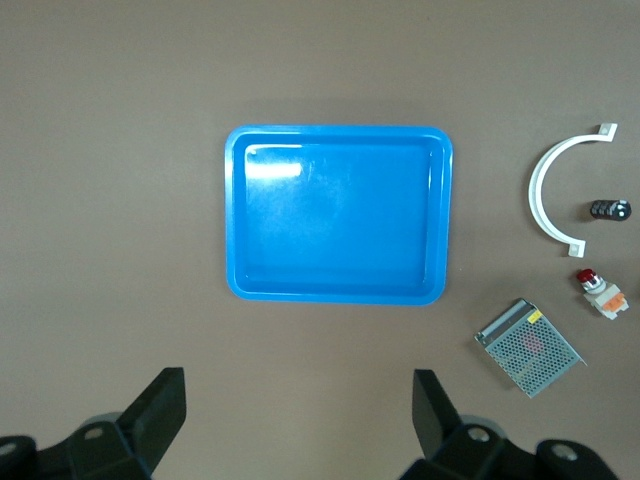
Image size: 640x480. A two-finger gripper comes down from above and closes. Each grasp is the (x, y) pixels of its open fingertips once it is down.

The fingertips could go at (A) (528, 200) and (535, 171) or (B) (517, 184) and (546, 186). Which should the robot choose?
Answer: B

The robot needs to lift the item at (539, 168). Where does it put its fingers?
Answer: [[521, 183], [542, 186]]

